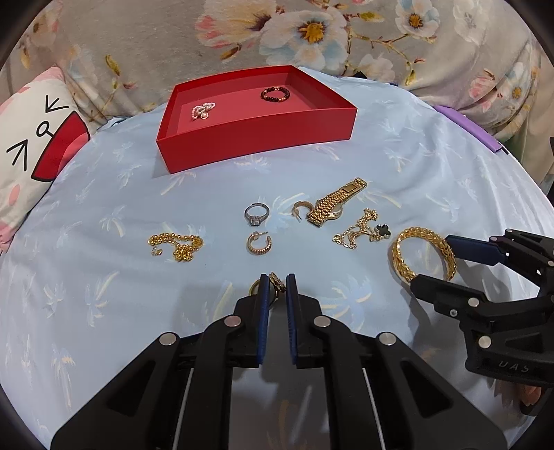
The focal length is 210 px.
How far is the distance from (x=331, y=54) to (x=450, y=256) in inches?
21.08

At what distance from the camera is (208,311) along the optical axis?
121 mm

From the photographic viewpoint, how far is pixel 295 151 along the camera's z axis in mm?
243

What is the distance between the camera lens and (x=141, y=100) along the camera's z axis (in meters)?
0.390

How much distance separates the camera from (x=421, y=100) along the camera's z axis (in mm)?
423

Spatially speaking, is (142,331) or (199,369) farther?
(142,331)

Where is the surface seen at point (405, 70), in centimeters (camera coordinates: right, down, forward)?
(38.2, -46.0, 42.2)

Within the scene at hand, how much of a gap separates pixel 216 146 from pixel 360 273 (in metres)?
0.190

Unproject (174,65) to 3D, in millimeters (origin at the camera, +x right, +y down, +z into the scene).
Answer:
(-239, -370, 351)

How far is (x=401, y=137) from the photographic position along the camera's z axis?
0.928ft

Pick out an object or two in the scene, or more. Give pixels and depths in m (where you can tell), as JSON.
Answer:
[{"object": "gold ring", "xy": [274, 282]}, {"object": "blue bed cover", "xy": [104, 194], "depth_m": 0.209}, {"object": "red tray", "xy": [256, 145], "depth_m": 0.233}]

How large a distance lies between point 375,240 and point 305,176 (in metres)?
0.096

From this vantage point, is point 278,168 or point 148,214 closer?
point 148,214

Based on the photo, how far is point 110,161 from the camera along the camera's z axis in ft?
0.863

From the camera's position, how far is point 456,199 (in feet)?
0.613

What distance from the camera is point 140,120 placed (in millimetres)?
339

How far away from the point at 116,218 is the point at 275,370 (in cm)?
20.6

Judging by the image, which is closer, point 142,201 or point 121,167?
point 142,201
